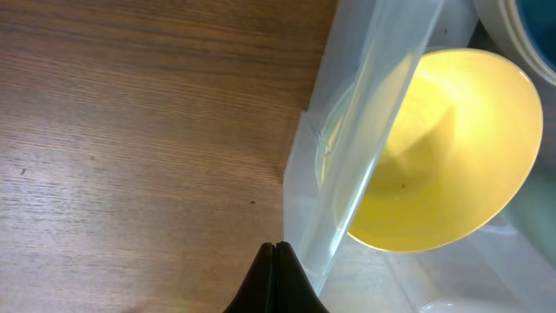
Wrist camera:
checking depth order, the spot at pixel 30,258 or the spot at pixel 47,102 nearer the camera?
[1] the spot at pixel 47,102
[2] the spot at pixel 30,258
1
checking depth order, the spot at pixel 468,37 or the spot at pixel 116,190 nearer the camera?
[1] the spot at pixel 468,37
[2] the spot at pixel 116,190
1
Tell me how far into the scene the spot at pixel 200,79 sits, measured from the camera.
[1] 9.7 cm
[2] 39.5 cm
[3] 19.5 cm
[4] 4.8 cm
3
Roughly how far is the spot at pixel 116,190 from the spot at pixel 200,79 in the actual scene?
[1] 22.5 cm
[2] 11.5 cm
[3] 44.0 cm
2
